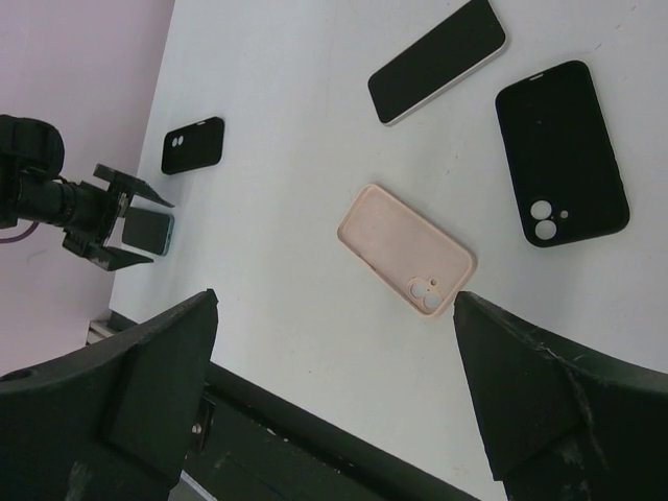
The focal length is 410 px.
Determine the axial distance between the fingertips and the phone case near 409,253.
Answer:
17.9 centimetres
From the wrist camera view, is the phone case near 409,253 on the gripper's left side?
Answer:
no
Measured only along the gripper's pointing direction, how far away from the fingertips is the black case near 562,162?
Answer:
19.0 centimetres
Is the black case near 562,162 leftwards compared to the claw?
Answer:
no
